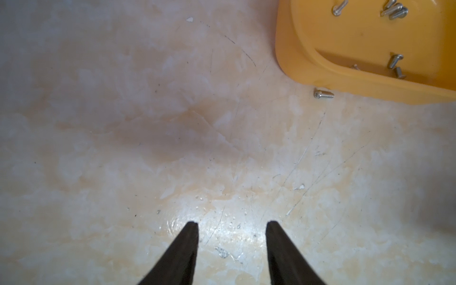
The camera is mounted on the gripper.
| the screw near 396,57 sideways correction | right: 20.9 cm |
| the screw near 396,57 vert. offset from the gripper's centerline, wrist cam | up: 8.5 cm |
